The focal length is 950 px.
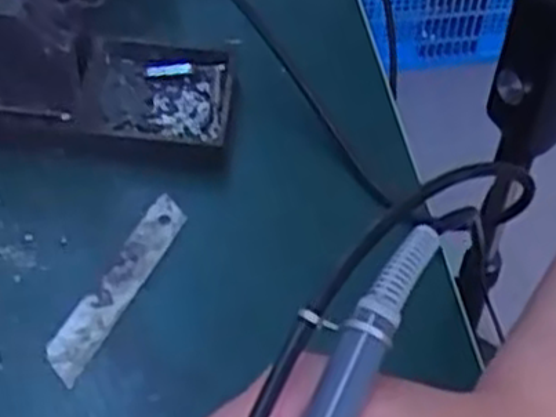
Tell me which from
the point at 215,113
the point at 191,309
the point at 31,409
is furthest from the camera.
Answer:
the point at 215,113

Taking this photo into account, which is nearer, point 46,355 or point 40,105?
point 46,355

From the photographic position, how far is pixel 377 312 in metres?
0.26

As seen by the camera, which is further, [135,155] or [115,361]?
[135,155]

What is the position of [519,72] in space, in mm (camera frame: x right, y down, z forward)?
(194, -109, 755)

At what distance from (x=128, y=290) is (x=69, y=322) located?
29 mm

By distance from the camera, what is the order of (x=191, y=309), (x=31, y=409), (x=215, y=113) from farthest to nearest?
(x=215, y=113), (x=191, y=309), (x=31, y=409)

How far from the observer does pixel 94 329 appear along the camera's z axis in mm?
381

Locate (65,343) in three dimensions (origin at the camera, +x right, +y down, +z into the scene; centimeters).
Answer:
(-8.3, 5.2, 37.5)

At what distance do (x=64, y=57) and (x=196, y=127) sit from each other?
0.07 m

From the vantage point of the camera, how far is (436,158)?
1599 mm

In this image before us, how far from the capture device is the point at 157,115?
461mm

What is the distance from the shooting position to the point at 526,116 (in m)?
0.78

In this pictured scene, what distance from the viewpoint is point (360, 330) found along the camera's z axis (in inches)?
10.04

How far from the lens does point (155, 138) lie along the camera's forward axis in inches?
17.41

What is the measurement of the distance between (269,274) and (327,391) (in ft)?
0.56

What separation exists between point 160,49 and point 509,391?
0.27 meters

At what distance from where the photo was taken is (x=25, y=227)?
410 millimetres

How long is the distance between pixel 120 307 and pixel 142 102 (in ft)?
0.39

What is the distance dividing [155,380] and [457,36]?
1401mm

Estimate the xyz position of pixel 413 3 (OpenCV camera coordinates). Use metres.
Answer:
(0.233, -0.353, 1.624)

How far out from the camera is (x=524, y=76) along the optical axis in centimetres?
75.4

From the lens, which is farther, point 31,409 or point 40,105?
point 40,105
